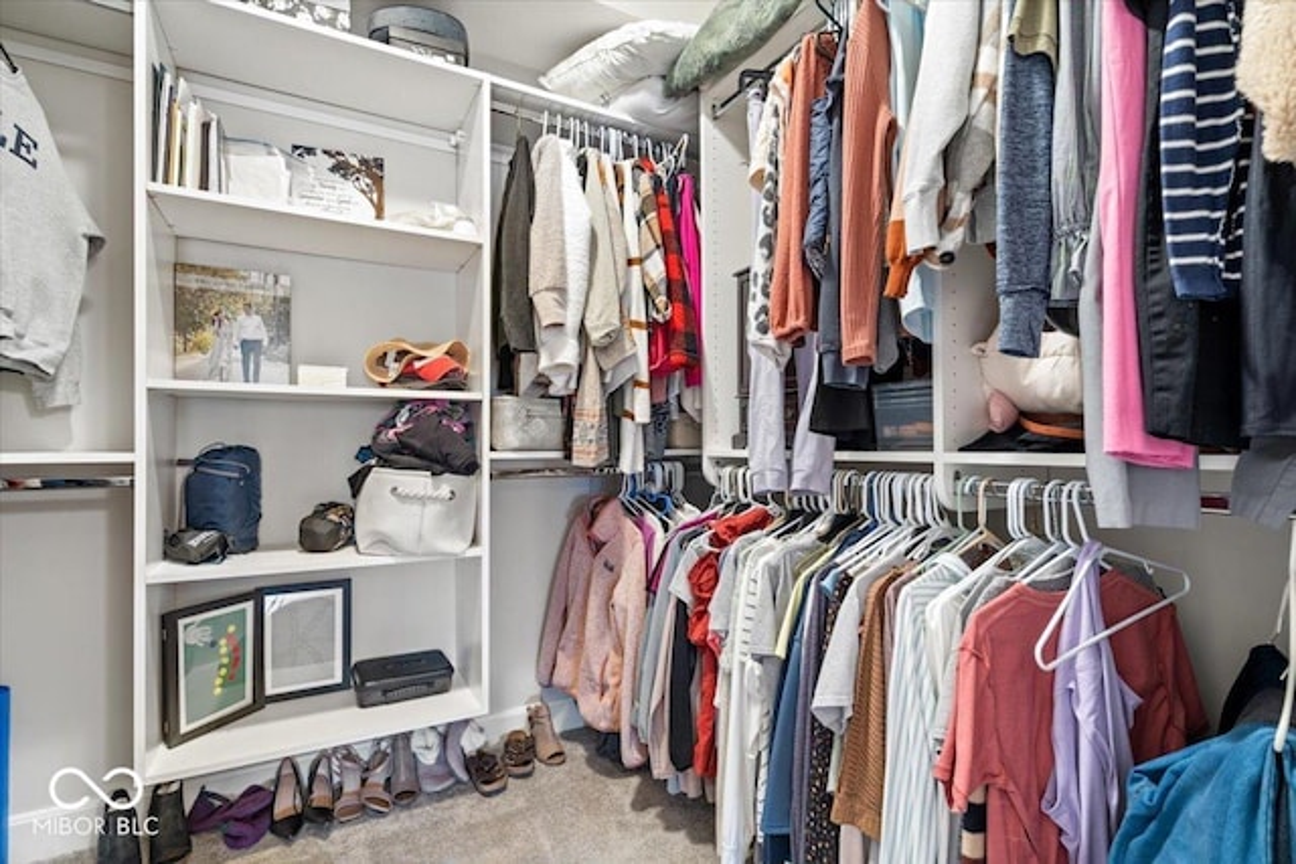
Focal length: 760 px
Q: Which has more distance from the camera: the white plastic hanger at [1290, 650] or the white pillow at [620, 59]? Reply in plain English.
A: The white pillow is deeper.
